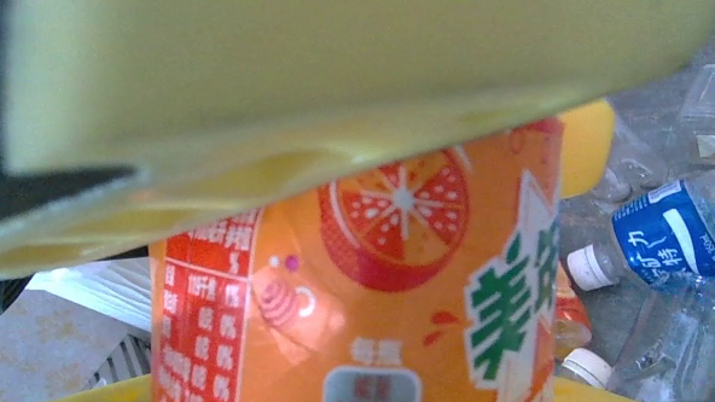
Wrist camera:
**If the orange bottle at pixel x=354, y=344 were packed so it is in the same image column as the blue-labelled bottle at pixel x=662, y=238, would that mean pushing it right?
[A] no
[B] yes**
[B]

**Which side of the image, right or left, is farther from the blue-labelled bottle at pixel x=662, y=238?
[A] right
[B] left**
[B]

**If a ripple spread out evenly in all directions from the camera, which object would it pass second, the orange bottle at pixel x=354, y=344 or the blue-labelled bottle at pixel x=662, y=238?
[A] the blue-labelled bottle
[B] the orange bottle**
[A]

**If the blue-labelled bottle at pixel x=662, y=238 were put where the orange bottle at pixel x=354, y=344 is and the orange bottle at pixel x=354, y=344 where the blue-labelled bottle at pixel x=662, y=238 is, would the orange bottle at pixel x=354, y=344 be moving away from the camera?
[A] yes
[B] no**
[A]

